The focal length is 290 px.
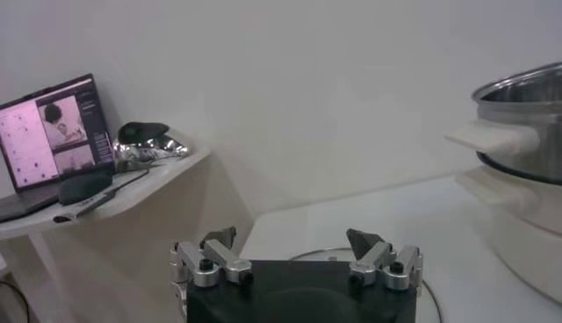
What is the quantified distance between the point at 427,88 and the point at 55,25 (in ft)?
2.978

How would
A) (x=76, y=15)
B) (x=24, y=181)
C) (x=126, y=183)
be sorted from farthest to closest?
(x=24, y=181) > (x=76, y=15) > (x=126, y=183)

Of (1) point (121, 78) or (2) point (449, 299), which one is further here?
(1) point (121, 78)

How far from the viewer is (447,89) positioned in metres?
0.625

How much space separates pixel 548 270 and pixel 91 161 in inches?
35.38

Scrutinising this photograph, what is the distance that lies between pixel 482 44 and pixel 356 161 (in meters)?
0.354

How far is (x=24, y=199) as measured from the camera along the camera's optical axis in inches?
25.32

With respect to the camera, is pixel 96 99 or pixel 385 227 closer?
pixel 385 227

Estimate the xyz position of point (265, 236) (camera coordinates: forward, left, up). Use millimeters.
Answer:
(644, 37, -164)

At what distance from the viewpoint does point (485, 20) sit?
57.9cm

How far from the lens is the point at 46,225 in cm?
44.3

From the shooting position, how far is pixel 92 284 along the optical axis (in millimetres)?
963

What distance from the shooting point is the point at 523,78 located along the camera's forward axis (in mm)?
389

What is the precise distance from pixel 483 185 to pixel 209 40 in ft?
2.014

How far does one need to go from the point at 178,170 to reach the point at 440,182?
0.566m

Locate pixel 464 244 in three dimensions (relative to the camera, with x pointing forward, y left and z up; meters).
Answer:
(0.435, -0.277, -0.124)

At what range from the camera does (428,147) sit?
665 millimetres

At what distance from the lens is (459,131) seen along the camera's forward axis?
13.02 inches

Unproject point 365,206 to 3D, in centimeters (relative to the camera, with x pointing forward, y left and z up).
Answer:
(64.0, -18.5, -9.7)

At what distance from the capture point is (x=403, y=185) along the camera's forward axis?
685mm

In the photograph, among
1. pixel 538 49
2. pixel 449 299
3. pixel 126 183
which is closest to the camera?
pixel 449 299

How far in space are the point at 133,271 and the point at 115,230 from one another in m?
0.148

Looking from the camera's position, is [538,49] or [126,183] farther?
[538,49]
